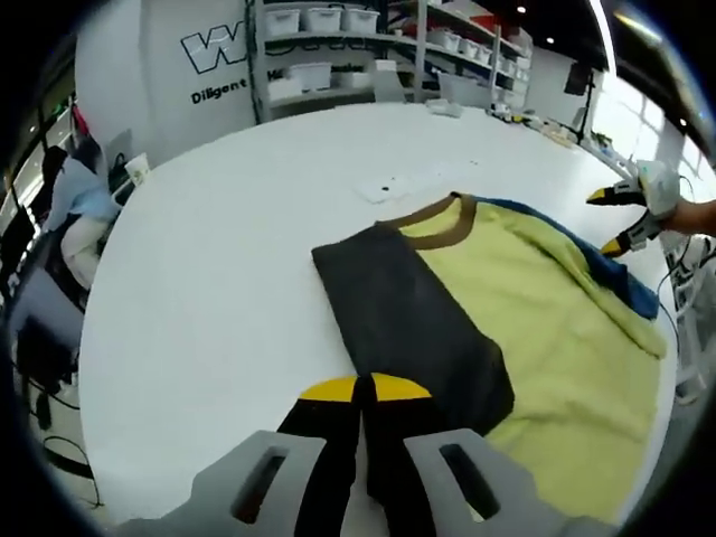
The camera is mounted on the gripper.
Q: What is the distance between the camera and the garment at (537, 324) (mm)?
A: 165
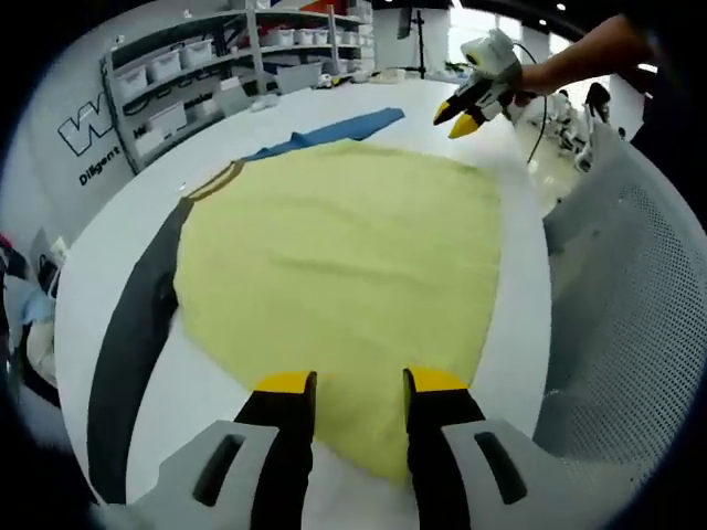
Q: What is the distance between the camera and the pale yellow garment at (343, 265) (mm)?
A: 194
